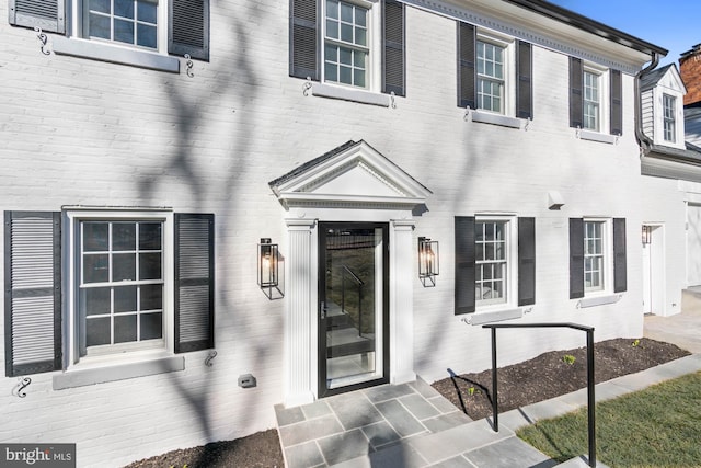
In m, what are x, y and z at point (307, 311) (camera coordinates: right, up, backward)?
(-0.58, -1.03, -4.55)

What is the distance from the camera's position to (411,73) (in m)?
5.46

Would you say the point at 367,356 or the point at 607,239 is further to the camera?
the point at 607,239

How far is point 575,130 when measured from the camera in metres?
7.05

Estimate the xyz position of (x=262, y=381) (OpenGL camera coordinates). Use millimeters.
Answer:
(-1154, -1936, -4480)

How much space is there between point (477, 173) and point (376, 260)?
8.10 feet

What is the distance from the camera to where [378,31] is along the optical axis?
204 inches

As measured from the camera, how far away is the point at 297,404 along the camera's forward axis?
4426 millimetres

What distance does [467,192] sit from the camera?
5867 millimetres

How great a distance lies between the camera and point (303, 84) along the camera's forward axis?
4730 mm

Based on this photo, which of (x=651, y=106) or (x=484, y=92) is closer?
(x=484, y=92)

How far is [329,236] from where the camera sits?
4781mm

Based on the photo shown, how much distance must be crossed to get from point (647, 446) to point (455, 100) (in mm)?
5278

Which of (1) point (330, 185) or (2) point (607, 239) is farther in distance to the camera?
(2) point (607, 239)

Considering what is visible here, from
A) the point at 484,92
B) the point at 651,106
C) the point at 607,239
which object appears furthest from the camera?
the point at 651,106

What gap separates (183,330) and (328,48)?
433cm

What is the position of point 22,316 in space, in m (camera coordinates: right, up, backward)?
(-3.37, -0.84, -3.52)

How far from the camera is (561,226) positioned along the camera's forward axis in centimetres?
686

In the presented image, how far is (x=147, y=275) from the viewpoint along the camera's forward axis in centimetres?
412

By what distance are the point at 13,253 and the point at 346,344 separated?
3.97m

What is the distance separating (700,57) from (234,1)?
17.7 metres

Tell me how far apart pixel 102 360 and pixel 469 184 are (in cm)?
572

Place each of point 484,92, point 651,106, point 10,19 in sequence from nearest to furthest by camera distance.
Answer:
1. point 10,19
2. point 484,92
3. point 651,106
